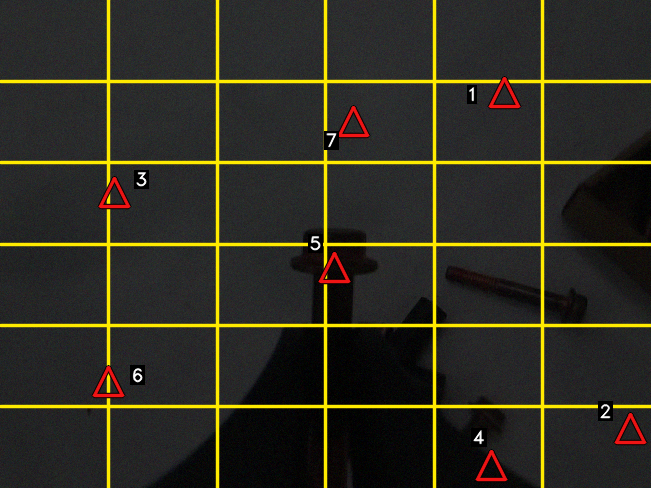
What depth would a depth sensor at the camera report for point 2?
0.257 m or so.

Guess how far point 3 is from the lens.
Looks like 0.358 m.

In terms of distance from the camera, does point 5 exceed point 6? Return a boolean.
false

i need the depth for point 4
0.067 m from the camera.

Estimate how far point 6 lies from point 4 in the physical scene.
Somewhere around 0.311 m.

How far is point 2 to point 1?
It comes to 0.204 m.

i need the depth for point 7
Close to 0.336 m.

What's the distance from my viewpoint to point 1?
The depth is 0.319 m.

